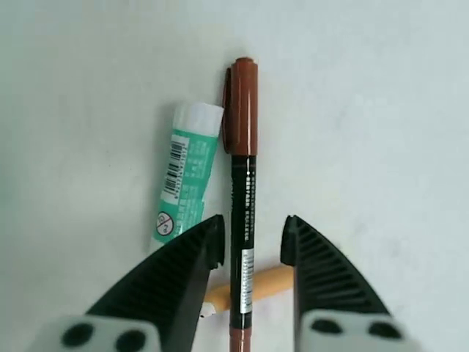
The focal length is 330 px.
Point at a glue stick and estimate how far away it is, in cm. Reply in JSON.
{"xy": [183, 180], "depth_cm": 13.8}
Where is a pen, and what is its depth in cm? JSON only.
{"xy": [242, 168], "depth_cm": 14.3}
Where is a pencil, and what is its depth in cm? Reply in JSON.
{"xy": [267, 282], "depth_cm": 16.2}
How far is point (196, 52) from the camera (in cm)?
15.0
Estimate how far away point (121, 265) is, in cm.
16.9
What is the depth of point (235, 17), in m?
0.149
